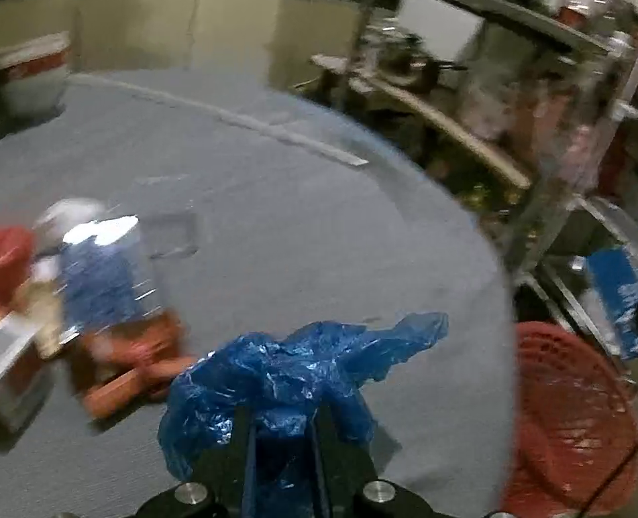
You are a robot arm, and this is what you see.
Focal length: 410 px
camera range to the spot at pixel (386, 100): 1.25 m
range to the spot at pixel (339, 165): 0.48 m
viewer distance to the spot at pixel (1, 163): 0.35 m
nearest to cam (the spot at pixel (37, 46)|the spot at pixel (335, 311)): The spot at pixel (335, 311)
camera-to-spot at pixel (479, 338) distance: 0.31 m
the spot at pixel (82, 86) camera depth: 0.55 m
